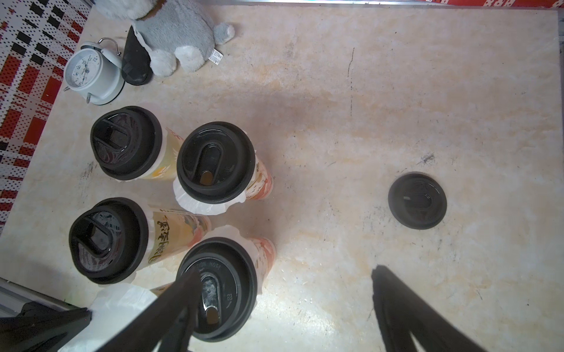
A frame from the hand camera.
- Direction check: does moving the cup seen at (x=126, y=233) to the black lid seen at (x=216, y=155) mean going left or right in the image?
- Right.
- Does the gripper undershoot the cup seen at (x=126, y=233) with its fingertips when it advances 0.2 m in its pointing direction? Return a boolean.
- False
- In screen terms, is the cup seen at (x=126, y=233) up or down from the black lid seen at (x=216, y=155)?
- Down.
